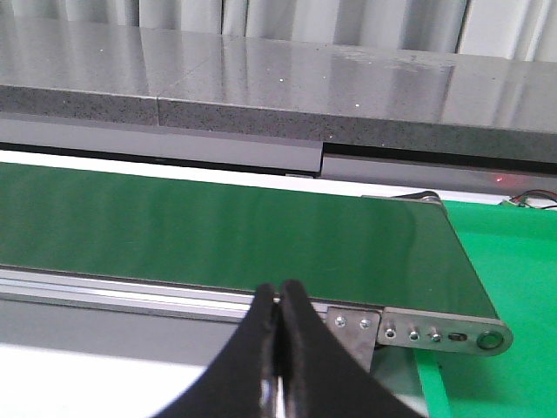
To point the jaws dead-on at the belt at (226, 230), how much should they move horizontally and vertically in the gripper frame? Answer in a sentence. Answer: The sideways and vertical offset from the gripper's axis to the belt at (226, 230) is 4.4 centimetres left and 7.1 centimetres down.
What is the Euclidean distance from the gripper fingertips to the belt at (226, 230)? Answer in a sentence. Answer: The belt at (226, 230) lies roughly 22.6 centimetres from the fingertips.
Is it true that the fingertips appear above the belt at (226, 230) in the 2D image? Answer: No.
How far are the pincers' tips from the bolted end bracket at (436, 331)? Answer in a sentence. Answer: The Euclidean distance from the gripper fingertips to the bolted end bracket at (436, 331) is 18.8 centimetres.
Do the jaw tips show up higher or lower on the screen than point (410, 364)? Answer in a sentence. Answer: The jaw tips are higher in the frame.
